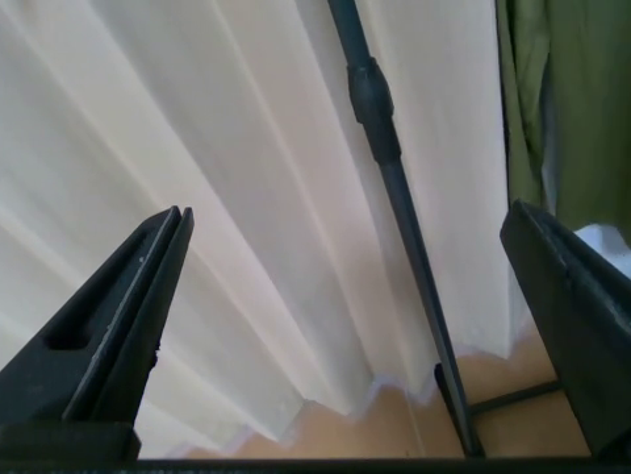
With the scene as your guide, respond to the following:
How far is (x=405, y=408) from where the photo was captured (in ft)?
3.317

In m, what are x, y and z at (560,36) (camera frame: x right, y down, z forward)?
(0.261, -0.214, 0.457)

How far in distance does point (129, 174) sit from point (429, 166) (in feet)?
1.424

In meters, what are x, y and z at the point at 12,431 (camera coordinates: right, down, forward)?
(-0.057, 0.036, 0.080)

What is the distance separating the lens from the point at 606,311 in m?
0.109

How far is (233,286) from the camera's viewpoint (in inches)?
30.34

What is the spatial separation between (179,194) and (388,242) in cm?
32.8

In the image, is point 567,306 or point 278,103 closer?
point 567,306

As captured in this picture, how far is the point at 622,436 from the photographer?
10.3 cm

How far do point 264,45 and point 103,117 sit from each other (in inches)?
8.50

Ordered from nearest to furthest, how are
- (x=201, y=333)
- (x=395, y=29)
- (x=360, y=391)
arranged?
(x=395, y=29), (x=201, y=333), (x=360, y=391)

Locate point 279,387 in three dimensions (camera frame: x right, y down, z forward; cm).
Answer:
(-8.8, 35.9, 102.9)

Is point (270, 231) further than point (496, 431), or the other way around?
point (496, 431)

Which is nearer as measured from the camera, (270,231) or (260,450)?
(270,231)

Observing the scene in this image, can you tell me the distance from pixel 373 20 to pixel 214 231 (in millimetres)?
353

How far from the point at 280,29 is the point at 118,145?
265mm

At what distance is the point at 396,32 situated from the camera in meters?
0.517

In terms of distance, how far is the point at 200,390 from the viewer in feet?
3.017

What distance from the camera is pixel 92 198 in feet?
1.915

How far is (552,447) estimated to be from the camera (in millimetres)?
876

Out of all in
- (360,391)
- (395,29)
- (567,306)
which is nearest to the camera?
(567,306)

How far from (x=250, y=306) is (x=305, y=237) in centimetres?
18.8

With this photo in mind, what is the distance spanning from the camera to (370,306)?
2.755ft
